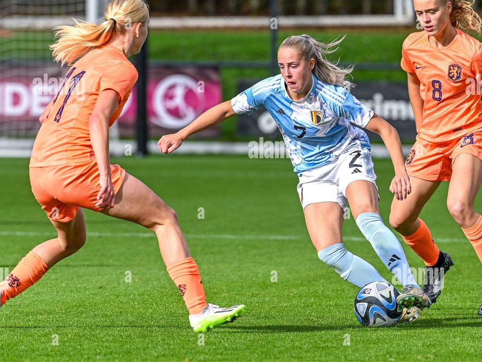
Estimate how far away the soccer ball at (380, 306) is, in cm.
1124.2
